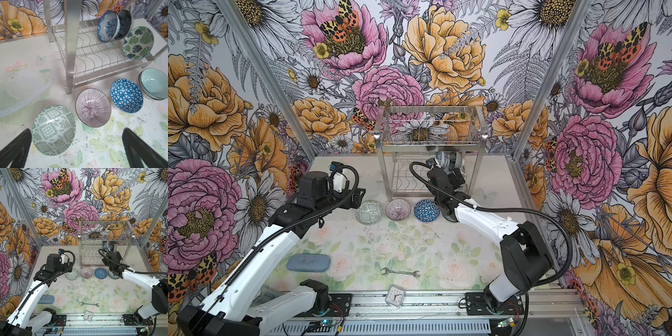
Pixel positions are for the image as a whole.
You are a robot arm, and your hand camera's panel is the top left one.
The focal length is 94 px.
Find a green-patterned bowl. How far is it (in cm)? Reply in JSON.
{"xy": [53, 130], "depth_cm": 30.0}
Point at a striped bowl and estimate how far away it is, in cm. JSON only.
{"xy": [93, 107], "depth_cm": 33.7}
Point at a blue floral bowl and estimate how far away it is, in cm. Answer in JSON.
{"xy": [108, 26], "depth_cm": 45.9}
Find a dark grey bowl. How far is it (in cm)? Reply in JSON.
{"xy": [125, 20], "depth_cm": 45.6}
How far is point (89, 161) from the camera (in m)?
0.283
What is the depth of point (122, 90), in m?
0.371
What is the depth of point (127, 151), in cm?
9.0
